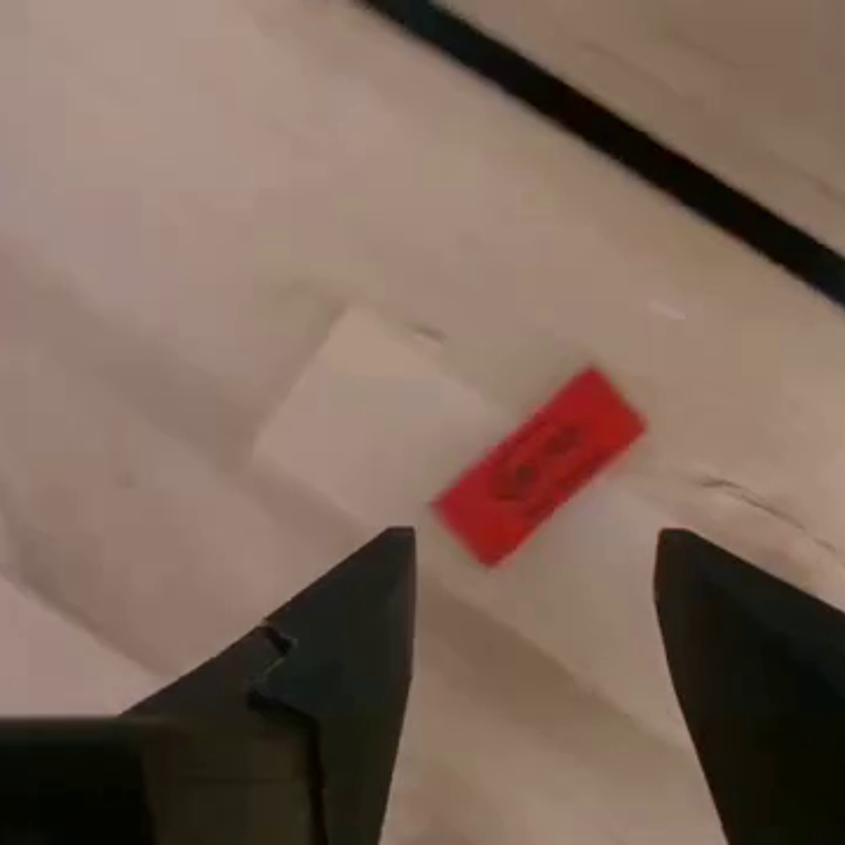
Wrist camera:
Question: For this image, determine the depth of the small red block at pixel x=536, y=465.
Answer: approx. 17.1 cm

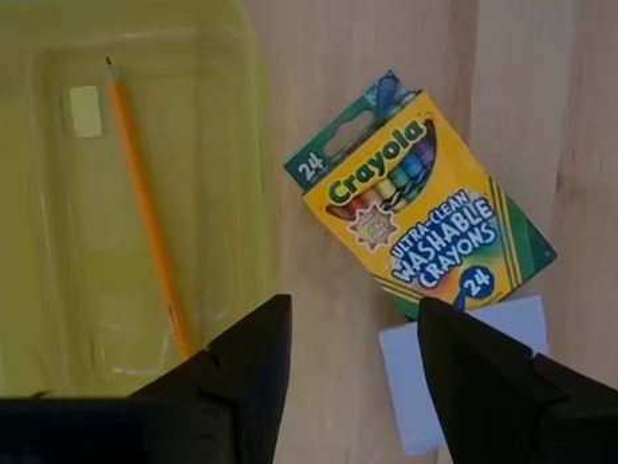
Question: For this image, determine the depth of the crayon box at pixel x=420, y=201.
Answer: approx. 19.7 cm

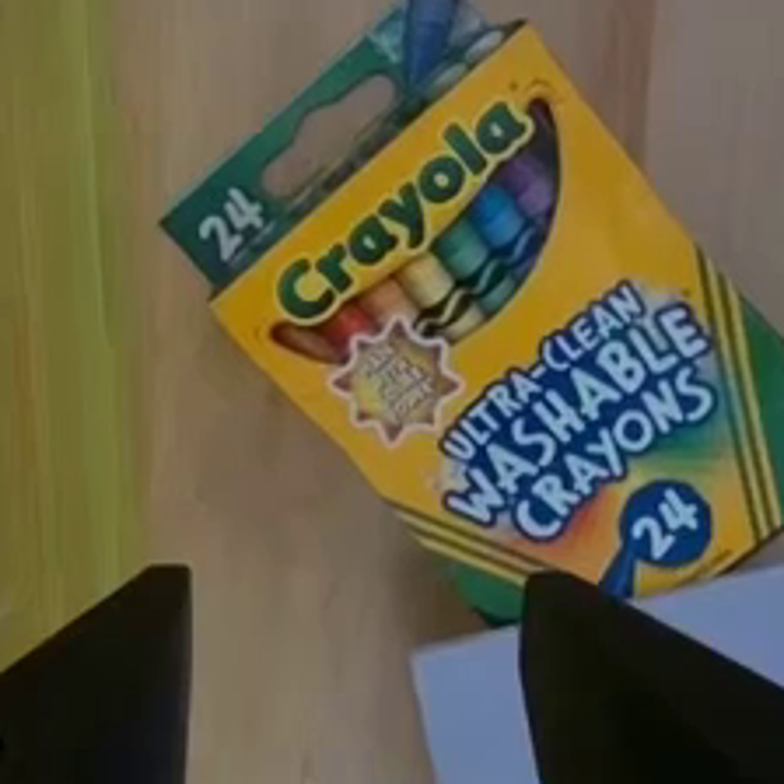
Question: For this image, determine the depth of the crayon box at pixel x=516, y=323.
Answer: approx. 19.7 cm

